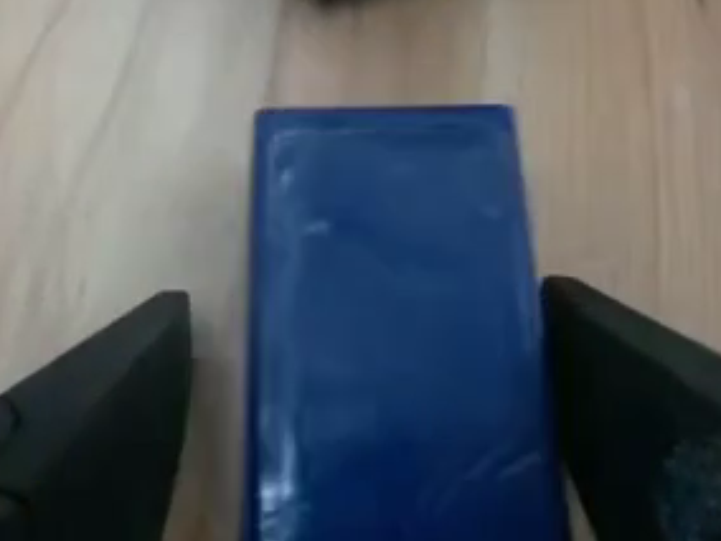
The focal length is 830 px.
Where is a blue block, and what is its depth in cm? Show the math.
Pixel: (404, 504)
Endpoints: (250, 364), (544, 364)
Apparent span = 544 - 250 = 294 px
True span ≈ 2.9 cm
Distance from the camera = focal length × true span / apparent span = 830 × 2.9 / 294 = 8.2 cm
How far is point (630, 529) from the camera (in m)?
0.083
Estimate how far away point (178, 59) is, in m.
0.116
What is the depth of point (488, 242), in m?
0.086
